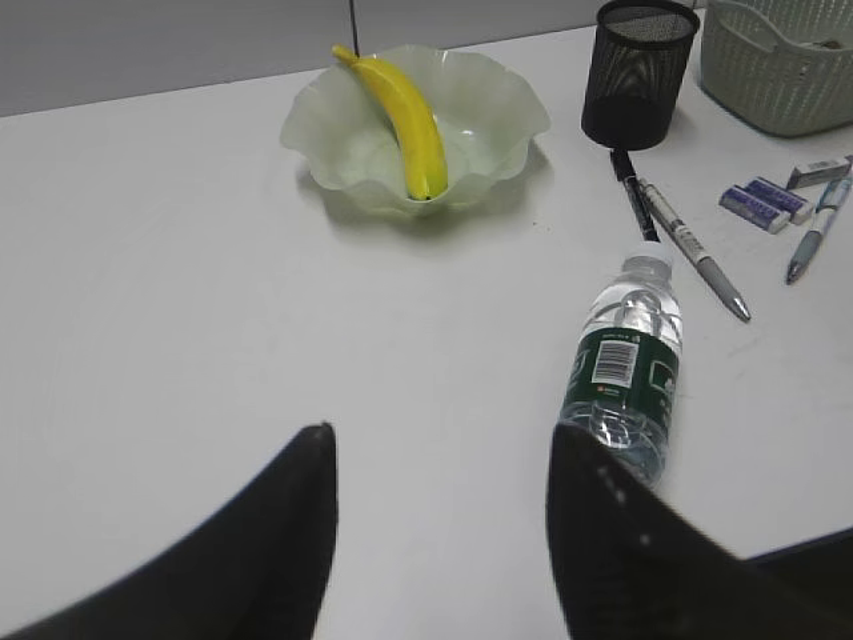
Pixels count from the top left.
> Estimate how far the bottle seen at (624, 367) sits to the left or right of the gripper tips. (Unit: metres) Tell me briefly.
Best guess: 0.103 m right.
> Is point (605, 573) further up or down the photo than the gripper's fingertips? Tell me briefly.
Point (605, 573) is further down in the photo.
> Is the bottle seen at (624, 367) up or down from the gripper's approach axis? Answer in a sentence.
Move down.
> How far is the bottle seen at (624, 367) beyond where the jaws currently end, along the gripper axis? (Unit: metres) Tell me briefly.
About 0.221 m, forward only.
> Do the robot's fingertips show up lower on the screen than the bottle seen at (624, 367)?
Yes.
